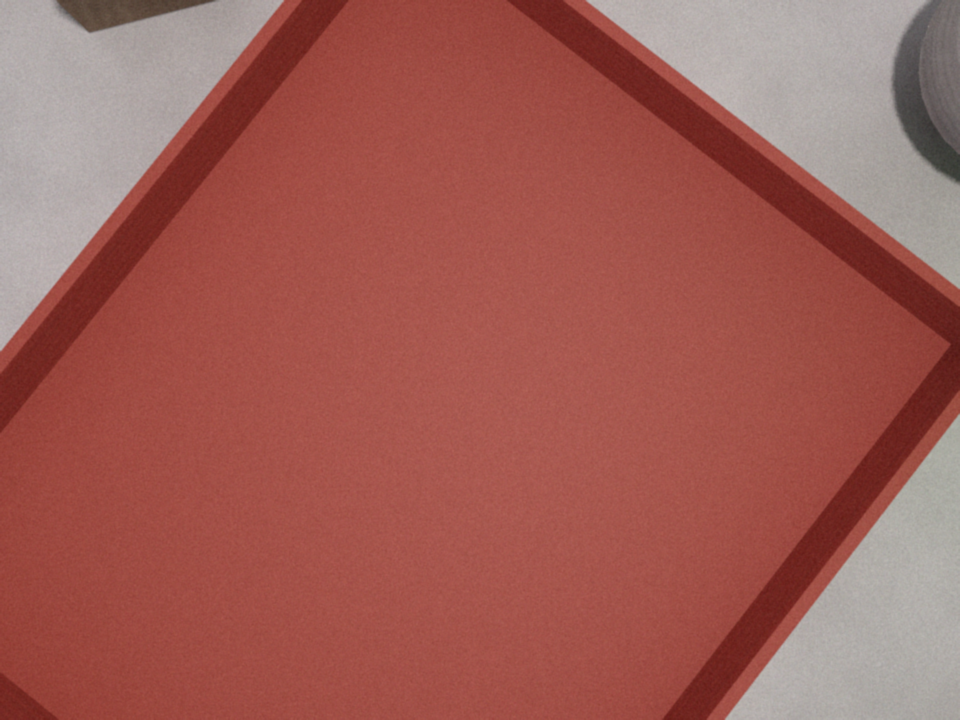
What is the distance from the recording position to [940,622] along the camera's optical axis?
0.923 feet

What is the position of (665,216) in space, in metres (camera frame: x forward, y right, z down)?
(0.283, 0.048, -0.037)

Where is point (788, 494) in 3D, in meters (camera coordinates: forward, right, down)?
(0.280, 0.079, 0.035)

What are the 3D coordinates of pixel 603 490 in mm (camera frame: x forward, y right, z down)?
(280, 32, 34)

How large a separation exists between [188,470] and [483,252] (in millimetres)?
94

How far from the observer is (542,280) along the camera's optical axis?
0.926 feet

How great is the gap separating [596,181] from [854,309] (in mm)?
74

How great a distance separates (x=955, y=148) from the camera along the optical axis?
0.266 metres

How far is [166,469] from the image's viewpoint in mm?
280

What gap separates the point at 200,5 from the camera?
289 millimetres

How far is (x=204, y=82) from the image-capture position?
288 mm

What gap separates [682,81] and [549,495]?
107mm

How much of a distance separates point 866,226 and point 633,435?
76mm

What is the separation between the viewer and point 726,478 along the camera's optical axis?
280 millimetres

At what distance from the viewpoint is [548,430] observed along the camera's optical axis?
0.921ft

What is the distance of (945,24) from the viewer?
25.3 cm

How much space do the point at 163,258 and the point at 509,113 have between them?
3.84 inches

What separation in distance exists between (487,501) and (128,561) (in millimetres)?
93
